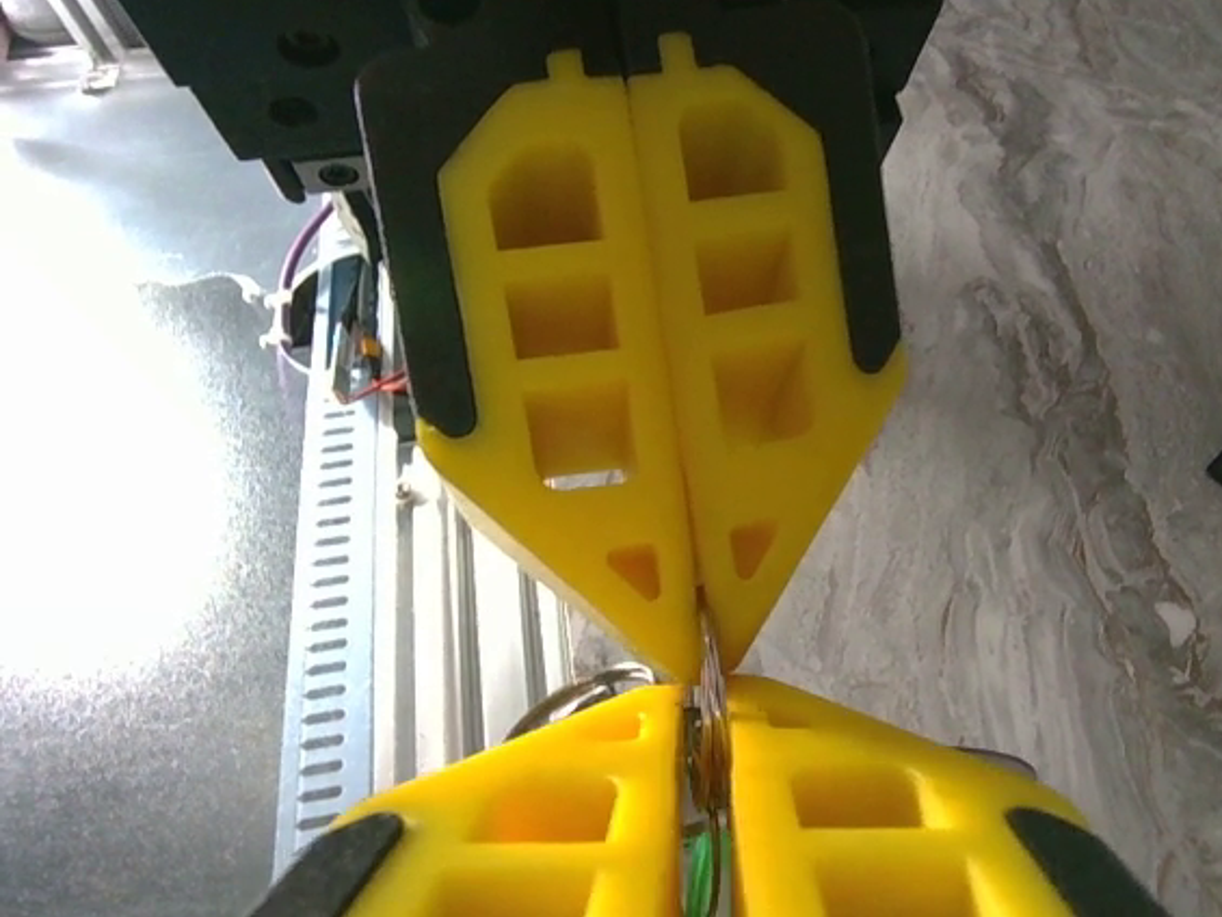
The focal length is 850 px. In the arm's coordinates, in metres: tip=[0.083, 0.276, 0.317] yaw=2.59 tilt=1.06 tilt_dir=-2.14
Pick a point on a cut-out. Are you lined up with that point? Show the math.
Cut-out: pixel (546, 189)
Going straight down, the gripper lands at: (704, 721)
Error right in the image ≈ -0.016 m
Error up in the image ≈ 0.043 m
Image right, in the arm's axes = (cos(yaw), sin(yaw)) = (cos(2.59), sin(2.59)) = (-0.852, 0.524)
Image up, in the arm's axes = (-sin(yaw), cos(yaw)) = (-0.524, -0.852)
Move = error right * image right + error up * image up = -0.016 * (-0.852, 0.524) + 0.043 * (-0.524, -0.852) = (-0.009, -0.045) m
Goal = tip + move = (0.083, 0.276) + (-0.009, -0.045) = (0.074, 0.231) m
Length of the move = sqrt((-0.009)^2 + (-0.045)^2) = 0.046 m
Lined up (within 0.02 m)? 0.046 >= 0.02, so no
